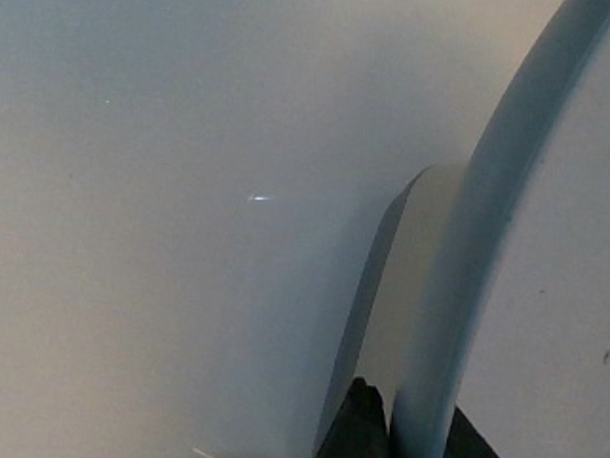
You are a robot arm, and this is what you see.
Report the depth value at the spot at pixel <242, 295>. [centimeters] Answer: 43.8 cm
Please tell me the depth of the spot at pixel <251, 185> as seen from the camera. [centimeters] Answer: 44.4 cm
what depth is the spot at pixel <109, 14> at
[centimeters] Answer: 40.1 cm
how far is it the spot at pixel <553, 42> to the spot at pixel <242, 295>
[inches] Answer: 14.3 in
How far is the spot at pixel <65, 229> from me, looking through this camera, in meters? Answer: 0.386 m
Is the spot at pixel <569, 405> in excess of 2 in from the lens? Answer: Yes
